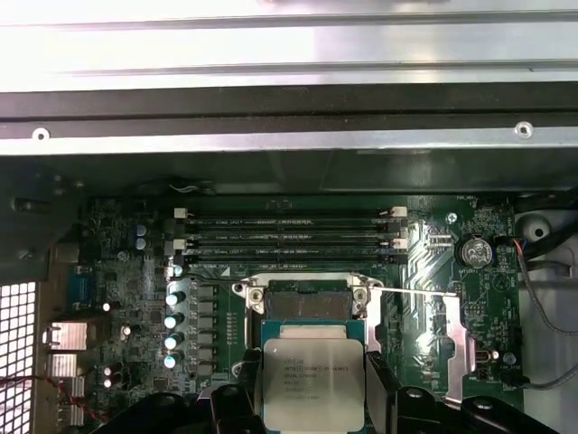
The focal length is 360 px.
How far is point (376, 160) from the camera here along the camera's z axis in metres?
0.161

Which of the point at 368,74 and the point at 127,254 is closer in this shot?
the point at 127,254

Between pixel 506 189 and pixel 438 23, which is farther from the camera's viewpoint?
pixel 438 23

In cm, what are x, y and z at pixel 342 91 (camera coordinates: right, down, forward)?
(1.5, -3.6, 9.9)

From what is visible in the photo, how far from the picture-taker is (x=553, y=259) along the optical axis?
0.257 meters

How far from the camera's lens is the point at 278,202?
0.811 feet

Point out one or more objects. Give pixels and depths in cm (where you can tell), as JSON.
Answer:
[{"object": "thin silver wire lever", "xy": [415, 291]}, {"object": "cpu cover", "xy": [460, 343], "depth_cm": 18.8}]

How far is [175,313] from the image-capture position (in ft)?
0.799

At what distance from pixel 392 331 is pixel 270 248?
0.099 metres

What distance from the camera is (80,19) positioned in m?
0.284

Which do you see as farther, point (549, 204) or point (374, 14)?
point (374, 14)

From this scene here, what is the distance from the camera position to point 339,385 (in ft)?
0.478

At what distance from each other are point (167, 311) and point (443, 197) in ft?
0.675

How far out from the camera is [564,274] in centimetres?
25.4

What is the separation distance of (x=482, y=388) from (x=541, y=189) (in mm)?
139

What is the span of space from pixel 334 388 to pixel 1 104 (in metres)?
0.151

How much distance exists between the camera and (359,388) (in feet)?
0.475

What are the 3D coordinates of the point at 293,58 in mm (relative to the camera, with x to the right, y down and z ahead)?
(4, -127, 278)
